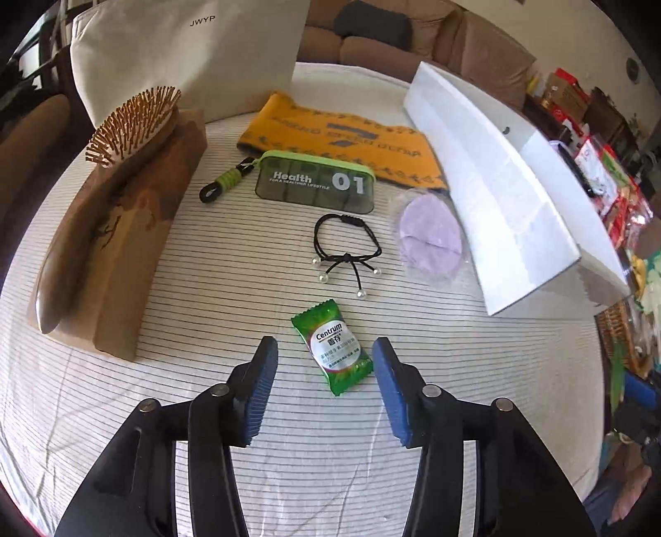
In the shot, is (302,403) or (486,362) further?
(486,362)

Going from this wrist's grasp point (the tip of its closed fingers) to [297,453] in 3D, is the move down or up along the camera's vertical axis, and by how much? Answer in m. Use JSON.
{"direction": "down", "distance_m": 0.070}

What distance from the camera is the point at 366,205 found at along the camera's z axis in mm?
207

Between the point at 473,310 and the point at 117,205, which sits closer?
the point at 117,205

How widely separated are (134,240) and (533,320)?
1.183 ft

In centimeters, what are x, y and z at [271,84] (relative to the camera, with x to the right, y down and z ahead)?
(-7.0, -24.7, 26.1)

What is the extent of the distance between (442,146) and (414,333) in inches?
9.11

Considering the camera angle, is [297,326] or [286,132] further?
[286,132]

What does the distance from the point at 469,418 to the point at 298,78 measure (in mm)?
504

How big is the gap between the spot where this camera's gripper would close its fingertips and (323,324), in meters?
0.03

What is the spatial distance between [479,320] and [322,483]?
0.18 m

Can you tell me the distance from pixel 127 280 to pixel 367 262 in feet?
0.55

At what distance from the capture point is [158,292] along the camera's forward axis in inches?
5.83

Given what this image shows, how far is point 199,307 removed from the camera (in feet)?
0.50

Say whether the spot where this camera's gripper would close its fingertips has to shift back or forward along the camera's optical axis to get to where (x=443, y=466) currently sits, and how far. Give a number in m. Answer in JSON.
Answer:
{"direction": "back", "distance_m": 0.086}

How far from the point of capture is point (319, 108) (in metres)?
0.30

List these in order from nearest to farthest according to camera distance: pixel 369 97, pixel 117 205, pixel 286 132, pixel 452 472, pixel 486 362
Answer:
pixel 452 472, pixel 117 205, pixel 486 362, pixel 286 132, pixel 369 97

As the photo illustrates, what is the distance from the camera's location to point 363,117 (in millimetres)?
315

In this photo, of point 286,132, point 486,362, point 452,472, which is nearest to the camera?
point 452,472

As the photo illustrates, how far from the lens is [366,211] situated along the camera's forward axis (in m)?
0.21

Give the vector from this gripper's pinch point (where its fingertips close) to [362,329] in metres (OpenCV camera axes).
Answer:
(0.025, 0.002, 0.037)

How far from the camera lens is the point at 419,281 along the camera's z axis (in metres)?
0.20

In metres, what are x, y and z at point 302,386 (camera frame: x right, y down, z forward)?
(-0.014, 0.067, 0.142)

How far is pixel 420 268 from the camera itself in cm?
20.2

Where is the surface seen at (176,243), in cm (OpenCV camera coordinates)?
(-11.2, -2.3, 16.8)

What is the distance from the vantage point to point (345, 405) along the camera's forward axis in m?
0.14

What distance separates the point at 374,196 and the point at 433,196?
0.200 ft
